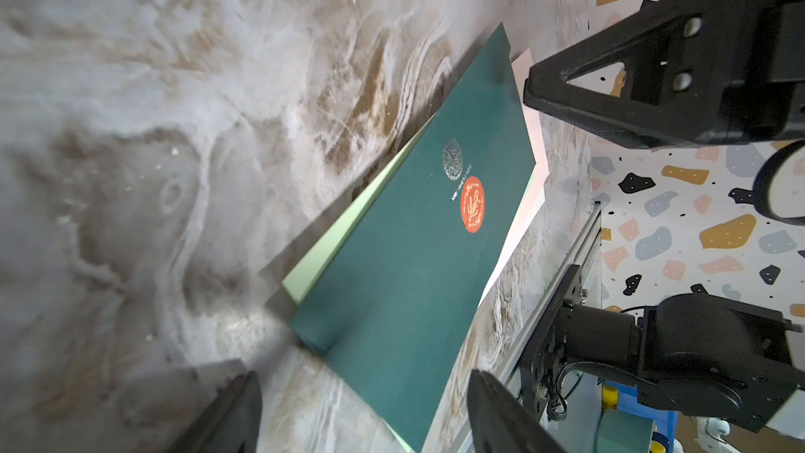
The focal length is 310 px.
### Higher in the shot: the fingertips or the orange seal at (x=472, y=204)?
The orange seal at (x=472, y=204)

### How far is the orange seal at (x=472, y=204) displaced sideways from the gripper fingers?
Right by 64 mm

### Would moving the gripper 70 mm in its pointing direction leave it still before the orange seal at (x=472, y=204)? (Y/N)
Y

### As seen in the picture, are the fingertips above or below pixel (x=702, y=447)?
Above

